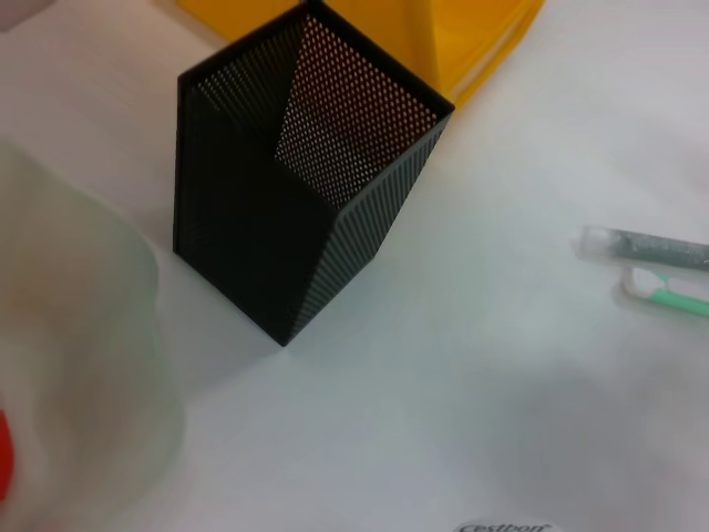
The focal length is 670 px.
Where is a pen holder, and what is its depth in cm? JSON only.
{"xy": [300, 212], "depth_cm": 22.6}
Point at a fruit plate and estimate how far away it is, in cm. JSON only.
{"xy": [78, 334], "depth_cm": 26.2}
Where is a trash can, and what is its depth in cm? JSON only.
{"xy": [443, 33], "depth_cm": 42.6}
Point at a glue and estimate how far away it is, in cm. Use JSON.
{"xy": [654, 249], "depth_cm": 37.8}
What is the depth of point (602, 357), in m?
0.344
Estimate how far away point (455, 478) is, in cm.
29.4
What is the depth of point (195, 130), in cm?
23.6
